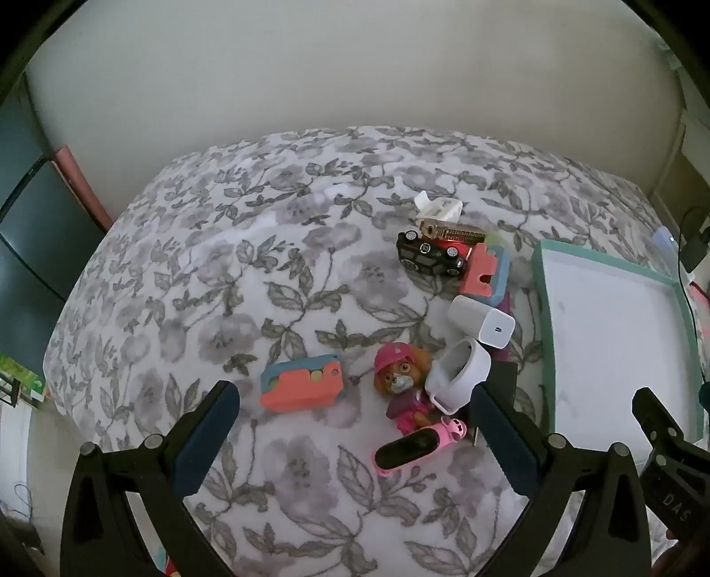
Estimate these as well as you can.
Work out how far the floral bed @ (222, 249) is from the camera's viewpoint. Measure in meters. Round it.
0.33 m or so.
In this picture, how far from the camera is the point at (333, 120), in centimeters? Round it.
The point at (333, 120) sits about 50 cm away.
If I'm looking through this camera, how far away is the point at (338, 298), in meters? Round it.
It's 0.27 m away.
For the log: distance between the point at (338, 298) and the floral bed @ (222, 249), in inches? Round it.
My estimate is 7 in.
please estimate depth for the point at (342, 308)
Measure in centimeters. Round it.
That's 26 cm.
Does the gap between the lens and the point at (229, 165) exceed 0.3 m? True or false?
true
